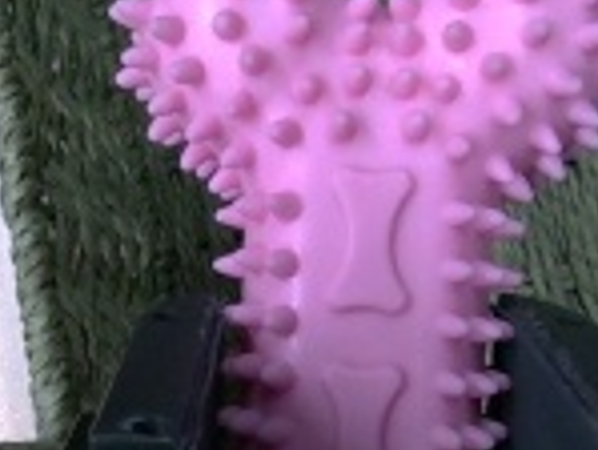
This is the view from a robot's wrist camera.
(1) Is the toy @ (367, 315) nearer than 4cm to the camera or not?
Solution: No
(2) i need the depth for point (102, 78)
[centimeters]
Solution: It's 20.2cm away.
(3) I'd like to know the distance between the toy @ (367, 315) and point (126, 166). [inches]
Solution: That's roughly 5.1in.
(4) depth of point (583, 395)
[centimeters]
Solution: Approximately 7.5cm.
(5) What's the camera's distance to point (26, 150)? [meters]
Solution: 0.144m, roughly.
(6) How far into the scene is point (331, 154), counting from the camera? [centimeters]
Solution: I'd estimate 8.0cm.
